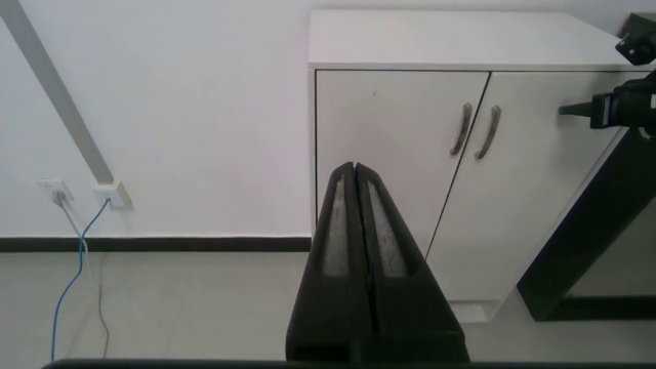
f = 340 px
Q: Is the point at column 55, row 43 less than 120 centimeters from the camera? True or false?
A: true
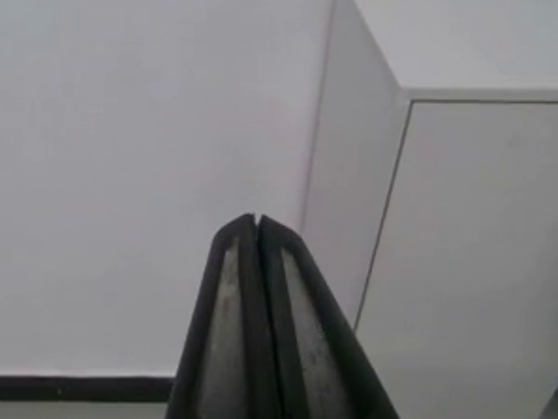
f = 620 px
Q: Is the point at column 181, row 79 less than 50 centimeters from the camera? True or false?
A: false
